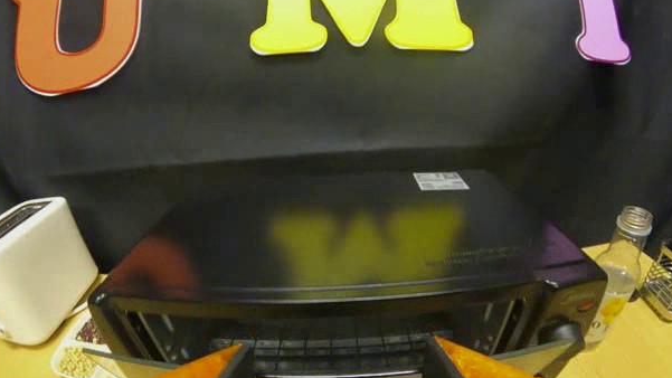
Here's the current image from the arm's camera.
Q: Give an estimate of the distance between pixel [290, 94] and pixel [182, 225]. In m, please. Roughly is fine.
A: 0.30 meters
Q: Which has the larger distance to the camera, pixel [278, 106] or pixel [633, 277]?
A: Pixel [278, 106]
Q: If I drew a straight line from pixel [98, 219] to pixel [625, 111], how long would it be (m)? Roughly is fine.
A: 1.00 meters
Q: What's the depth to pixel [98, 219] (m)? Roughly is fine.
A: 0.50 meters
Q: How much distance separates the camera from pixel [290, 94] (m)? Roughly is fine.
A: 0.49 meters
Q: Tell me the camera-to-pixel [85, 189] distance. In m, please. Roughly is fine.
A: 0.48 meters
